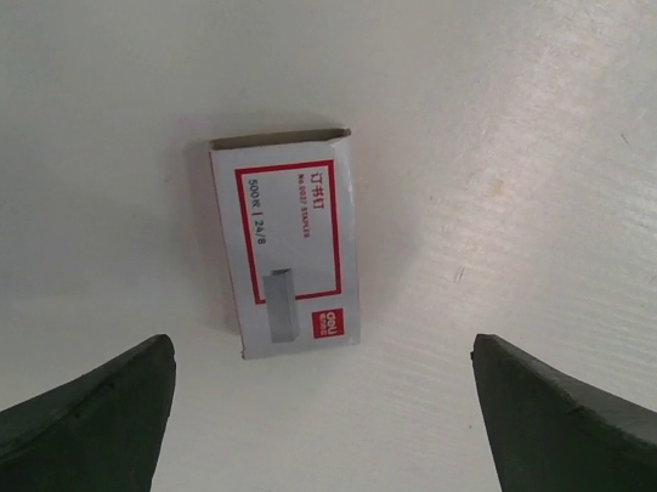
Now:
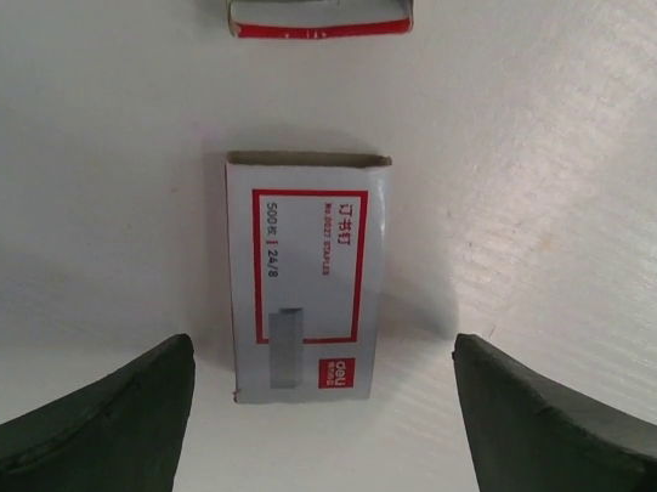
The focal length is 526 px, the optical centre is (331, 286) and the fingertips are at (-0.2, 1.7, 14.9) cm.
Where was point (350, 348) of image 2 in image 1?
[337, 299]
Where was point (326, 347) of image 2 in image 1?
[316, 301]
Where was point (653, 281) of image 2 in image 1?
[598, 211]
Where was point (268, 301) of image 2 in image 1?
[261, 266]
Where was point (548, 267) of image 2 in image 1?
[502, 210]
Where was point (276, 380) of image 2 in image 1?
[276, 335]
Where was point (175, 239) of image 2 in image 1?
[174, 222]
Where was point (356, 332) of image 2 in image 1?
[340, 285]
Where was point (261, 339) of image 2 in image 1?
[259, 300]
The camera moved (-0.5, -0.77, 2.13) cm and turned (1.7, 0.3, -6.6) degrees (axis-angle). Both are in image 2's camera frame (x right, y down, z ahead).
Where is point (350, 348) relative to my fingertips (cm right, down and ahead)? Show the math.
In image 1: (337, 299)
Lens distortion: small
Corrected for the turn = (337, 299) rotated by (-1.7, -0.3, 6.6) degrees = (332, 315)
Parallax in y = 315 - 348 = -33 px
Pixels from centre = 315 - 286 = 29 px
Depth = (focal length * move down - pixels from centre * move ahead) / parallax = (526 * (-0.77) - 29 * 2.13) / (-33) = (-405.02 - 61.77) / (-33) = -466.79 / (-33) = 14.1 cm
Right of the camera = (x - centre x) * depth / focal length = (350 - 331) * 14.1 / 526 = 0.5 cm
Down from the camera = (y - centre y) * depth / focal length = (348 - 286) * 14.1 / 526 = 1.7 cm
From the fingertips = (right, down, depth) - fingertips = (0.5, 1.7, 14.1) - (-0.2, 1.7, 14.9) = (0.7, 0.0, -0.8) cm
Between the fingers? yes
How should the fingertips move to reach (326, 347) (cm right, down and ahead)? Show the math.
In image 1: (316, 301)
Lens distortion: small
Corrected for the turn = (316, 301) rotated by (-1.7, -0.3, 6.6) degrees = (311, 315)
Parallax in y = 315 - 347 = -32 px
Pixels from centre = 315 - 286 = 29 px
Depth = (focal length * move down - pixels from centre * move ahead) / parallax = (526 * (-0.77) - 29 * 2.13) / (-32) = (-405.02 - 61.77) / (-32) = -466.79 / (-32) = 14.6 cm
Right of the camera = (x - centre x) * depth / focal length = (326 - 331) * 14.6 / 526 = -0.1 cm
Down from the camera = (y - centre y) * depth / focal length = (347 - 286) * 14.6 / 526 = 1.7 cm
From the fingertips = (right, down, depth) - fingertips = (-0.1, 1.7, 14.6) - (-0.2, 1.7, 14.9) = (0.1, 0.0, -0.3) cm
Between the fingers? yes
